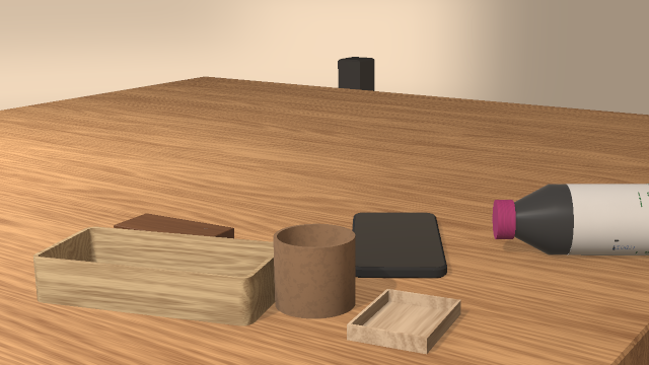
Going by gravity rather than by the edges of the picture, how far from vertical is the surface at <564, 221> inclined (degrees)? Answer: About 13 deg.
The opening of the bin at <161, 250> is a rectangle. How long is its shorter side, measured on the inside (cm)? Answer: About 6.8 cm.
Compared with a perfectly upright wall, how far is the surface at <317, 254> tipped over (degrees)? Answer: About 0 deg.
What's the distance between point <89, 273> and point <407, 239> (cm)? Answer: About 24.6 cm.
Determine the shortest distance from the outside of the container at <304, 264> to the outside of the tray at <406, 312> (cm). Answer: About 1.7 cm.
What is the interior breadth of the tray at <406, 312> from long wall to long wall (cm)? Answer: About 4.7 cm.
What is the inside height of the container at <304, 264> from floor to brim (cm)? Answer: About 4.1 cm.
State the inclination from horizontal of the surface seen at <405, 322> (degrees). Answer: About 0 deg.
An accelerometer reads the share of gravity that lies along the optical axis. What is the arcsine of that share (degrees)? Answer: About 14 deg.
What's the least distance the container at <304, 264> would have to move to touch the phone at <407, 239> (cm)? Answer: About 2.9 cm.
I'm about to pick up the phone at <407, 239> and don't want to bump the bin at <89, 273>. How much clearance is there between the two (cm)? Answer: About 5.0 cm.
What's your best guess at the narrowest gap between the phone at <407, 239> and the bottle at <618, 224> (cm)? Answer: About 4.0 cm.
